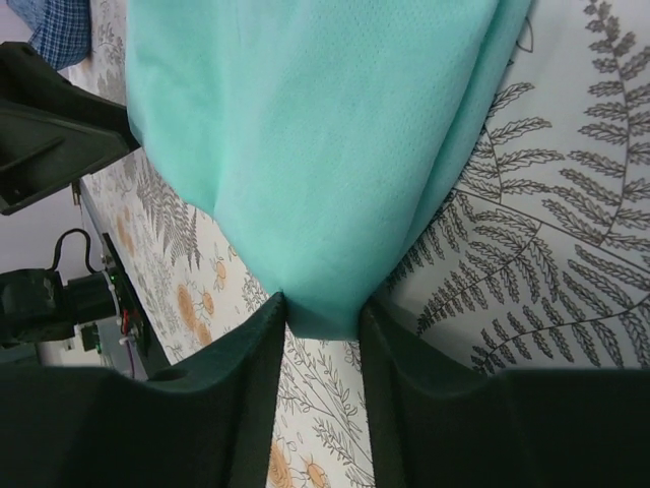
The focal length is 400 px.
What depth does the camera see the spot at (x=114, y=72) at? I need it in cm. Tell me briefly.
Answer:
From the lens, the spot at (x=114, y=72) is about 37.3 centimetres away.
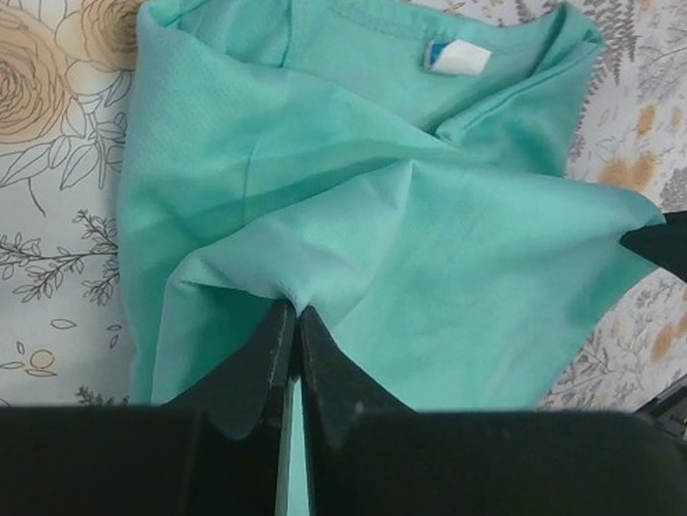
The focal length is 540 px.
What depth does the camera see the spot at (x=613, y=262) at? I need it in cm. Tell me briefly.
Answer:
From the lens, the spot at (x=613, y=262) is about 27.9 centimetres away.
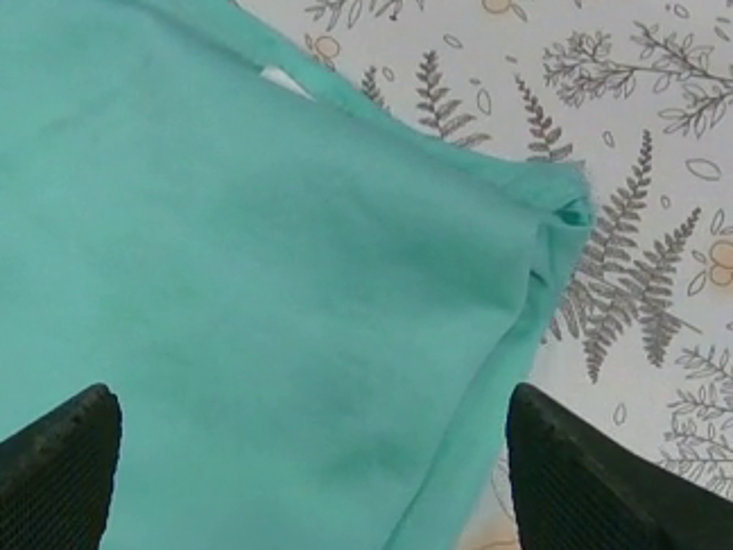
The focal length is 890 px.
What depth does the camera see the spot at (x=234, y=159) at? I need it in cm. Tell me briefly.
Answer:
From the lens, the spot at (x=234, y=159) is about 25.9 centimetres away.
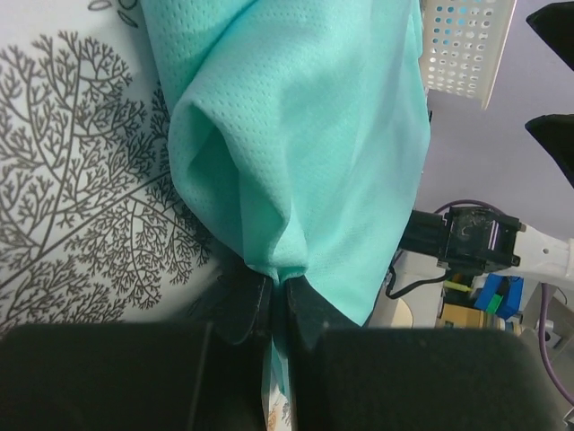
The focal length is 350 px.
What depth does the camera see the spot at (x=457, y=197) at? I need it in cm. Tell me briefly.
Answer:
From the lens, the spot at (x=457, y=197) is about 79.6 centimetres away.
